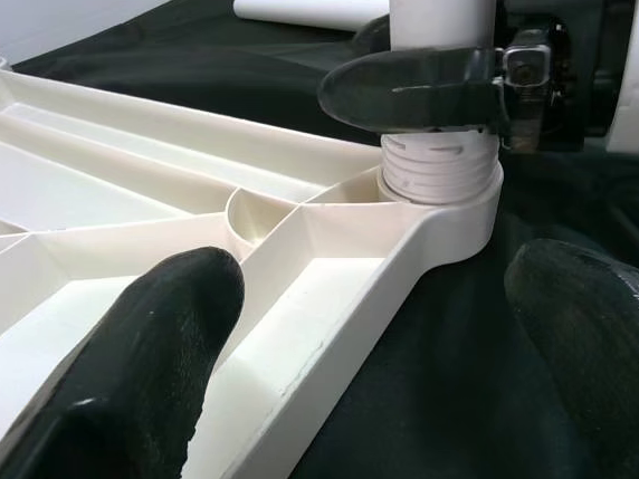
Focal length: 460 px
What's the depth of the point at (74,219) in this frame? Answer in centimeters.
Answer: Somewhere near 23.7 cm.
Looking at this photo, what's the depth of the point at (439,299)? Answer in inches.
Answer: About 6.9 in from the camera.
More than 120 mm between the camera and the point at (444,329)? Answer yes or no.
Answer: Yes
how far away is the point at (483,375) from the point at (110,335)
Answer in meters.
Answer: 0.123 m
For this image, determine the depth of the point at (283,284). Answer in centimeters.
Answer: 17.8 cm, roughly.
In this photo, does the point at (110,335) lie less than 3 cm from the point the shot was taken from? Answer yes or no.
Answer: No
